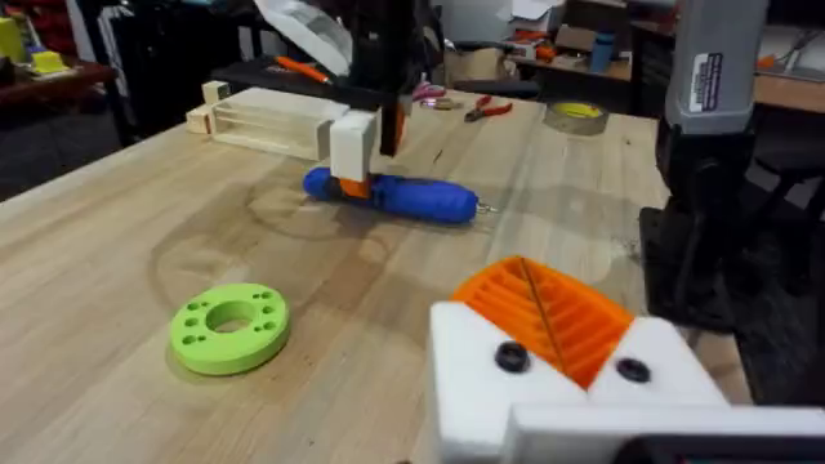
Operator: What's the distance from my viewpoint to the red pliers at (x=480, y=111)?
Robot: 0.846 m
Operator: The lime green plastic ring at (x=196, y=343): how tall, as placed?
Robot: 0.021 m
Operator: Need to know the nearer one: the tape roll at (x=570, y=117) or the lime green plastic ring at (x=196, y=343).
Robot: the lime green plastic ring
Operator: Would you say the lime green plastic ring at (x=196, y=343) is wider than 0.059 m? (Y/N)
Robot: Y
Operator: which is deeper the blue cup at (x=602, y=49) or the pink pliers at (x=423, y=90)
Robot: the blue cup
